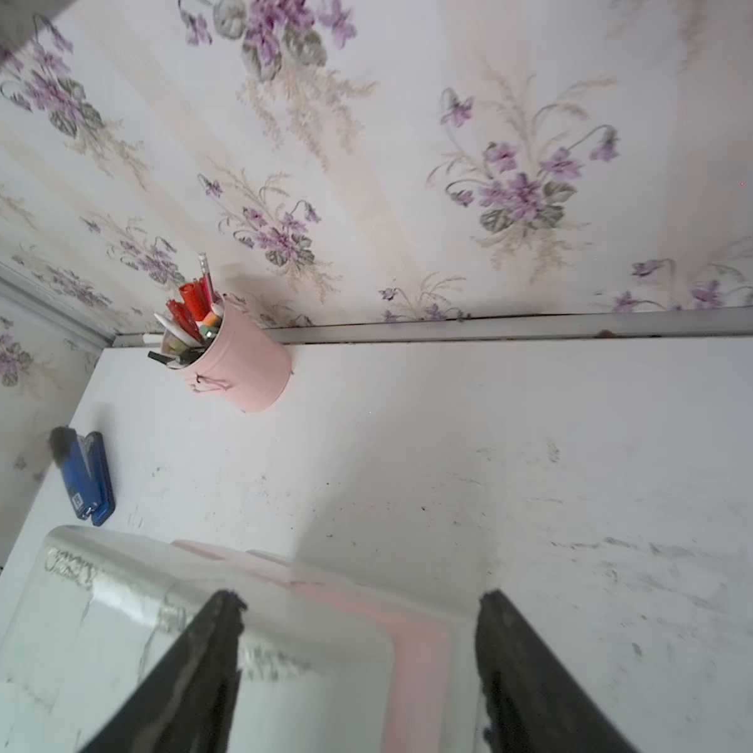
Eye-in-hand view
Tool tip moves 48 centimetres along its heading. Still short of the pink pen cup afterwards? (Y/N)
N

Sideways adjustment for the pink pen cup? A rough figure will do. Spell it out.
Twelve centimetres to the left

